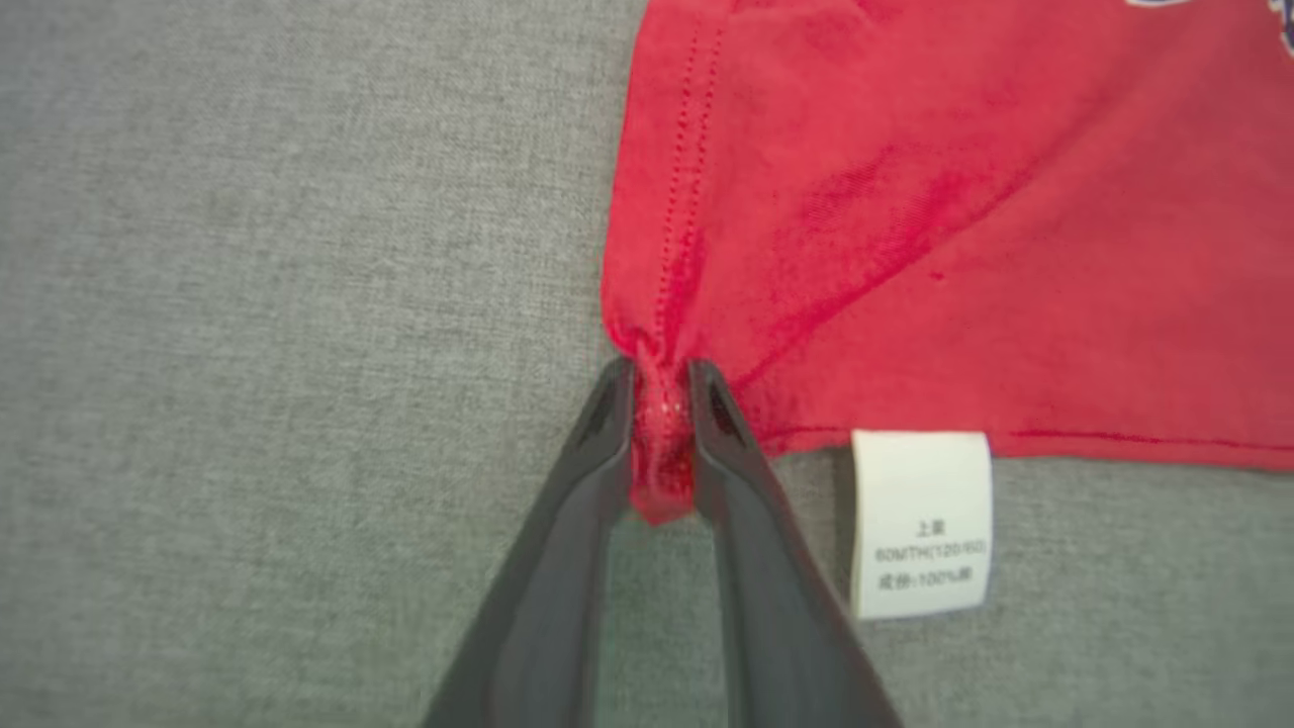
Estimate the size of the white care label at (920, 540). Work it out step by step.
Physical size ~ 3.4 cm
Endpoints: (920, 616), (922, 433)
Size in pixels = sqrt((922 - 920)**2 + (616 - 433)**2) = 183 px
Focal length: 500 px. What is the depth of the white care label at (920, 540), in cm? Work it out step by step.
Depth = focal length * physical size / size in pixels = 500 * 3.4 / 183 = 9.3 cm
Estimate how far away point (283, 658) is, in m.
0.084
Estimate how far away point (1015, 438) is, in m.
0.101
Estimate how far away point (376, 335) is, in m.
0.098
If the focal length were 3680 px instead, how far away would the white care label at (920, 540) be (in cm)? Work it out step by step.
Depth = focal length * physical size / size in pixels = 3680 * 3.4 / 183 = 68.4 cm
